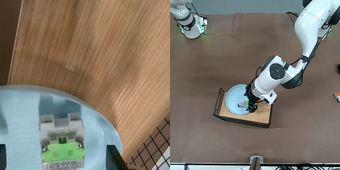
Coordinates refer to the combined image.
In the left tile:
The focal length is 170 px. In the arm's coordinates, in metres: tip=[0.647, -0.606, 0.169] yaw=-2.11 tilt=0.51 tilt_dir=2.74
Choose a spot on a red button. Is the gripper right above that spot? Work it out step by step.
Red button: at (61, 152)
Spot straight below the gripper: (56, 154)
Offset right in the picture ~ 0.005 m
Offset up in the picture ~ 0.024 m
Picture right, in the arm's axes = (cos(yaw), sin(yaw)) = (cos(-2.11), sin(-2.11)) = (-0.513, -0.858)
Picture up, in the arm's axes = (-sin(yaw), cos(yaw)) = (0.858, -0.513)
Move = offset right * picture right + offset up * picture up = 0.005 * (-0.513, -0.858) + 0.024 * (0.858, -0.513) = (0.018, -0.017) m
New position = tip + move = (0.647, -0.606) + (0.018, -0.017) = (0.665, -0.623) m
Length of the move = sqrt(0.018**2 + (-0.017)**2) = 0.025 m
Lined up (within 0.02 m)? 0.025 >= 0.02, so no
